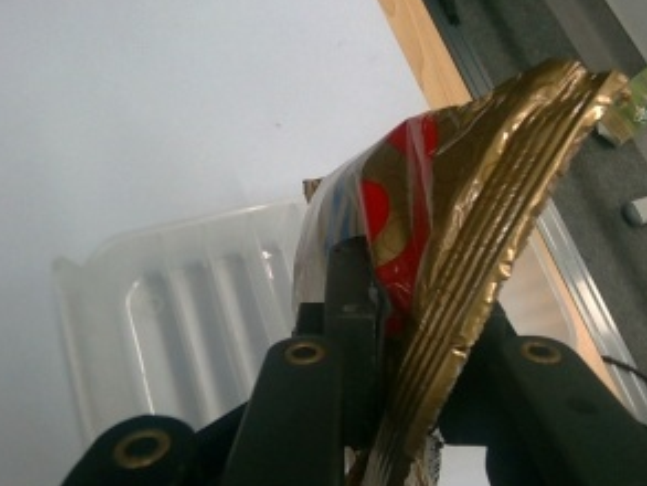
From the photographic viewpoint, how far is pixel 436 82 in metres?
0.437

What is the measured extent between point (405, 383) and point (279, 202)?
0.273m

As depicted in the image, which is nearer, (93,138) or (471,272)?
(471,272)

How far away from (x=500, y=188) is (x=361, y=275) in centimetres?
2.9

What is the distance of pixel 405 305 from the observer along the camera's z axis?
0.078 meters

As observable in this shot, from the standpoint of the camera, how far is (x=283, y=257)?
328mm

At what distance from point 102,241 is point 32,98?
113 millimetres

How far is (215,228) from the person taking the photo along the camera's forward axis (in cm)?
32.4

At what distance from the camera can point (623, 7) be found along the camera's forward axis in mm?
1408

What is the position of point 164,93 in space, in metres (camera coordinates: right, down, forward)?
(-0.113, -0.107, 0.352)

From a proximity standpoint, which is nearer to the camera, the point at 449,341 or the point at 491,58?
the point at 449,341

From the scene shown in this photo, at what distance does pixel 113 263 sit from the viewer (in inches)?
11.96

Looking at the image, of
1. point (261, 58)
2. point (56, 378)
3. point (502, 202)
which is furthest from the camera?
point (261, 58)

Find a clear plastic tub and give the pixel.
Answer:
(184, 317)

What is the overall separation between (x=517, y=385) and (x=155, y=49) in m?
0.372

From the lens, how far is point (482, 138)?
0.234ft

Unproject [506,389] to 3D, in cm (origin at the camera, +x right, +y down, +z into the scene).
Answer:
(2.6, 2.1, 6.6)

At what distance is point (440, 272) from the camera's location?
72mm
